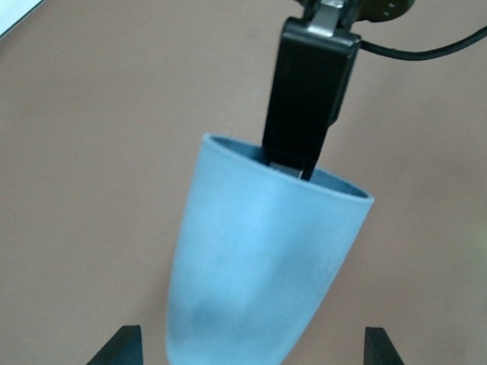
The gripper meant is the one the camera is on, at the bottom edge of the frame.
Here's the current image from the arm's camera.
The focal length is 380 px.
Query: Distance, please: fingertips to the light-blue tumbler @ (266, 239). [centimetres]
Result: 6.0 cm.
